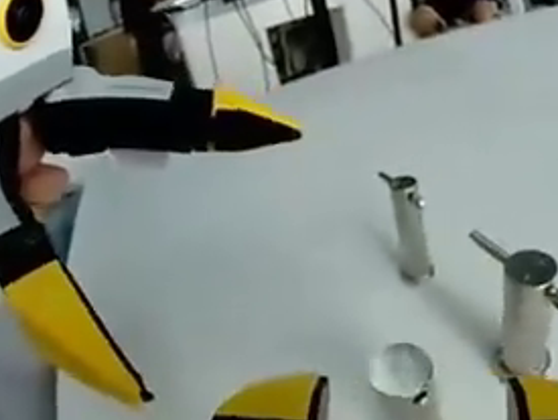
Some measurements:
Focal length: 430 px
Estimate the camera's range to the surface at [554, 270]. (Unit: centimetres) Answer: 11.9 cm
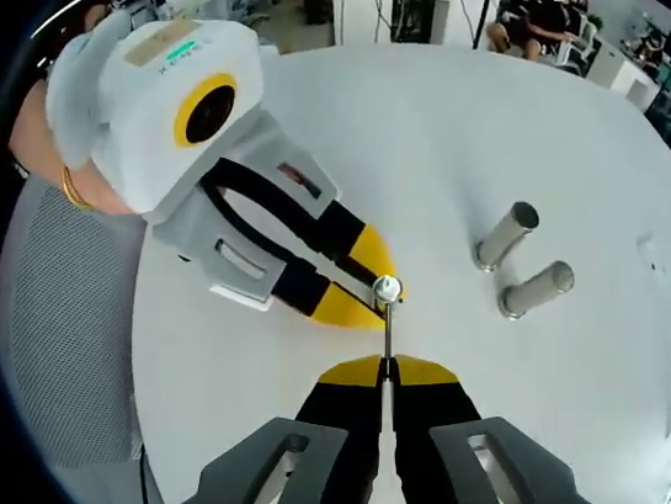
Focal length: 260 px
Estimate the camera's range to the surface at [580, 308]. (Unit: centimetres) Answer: 14.4 cm
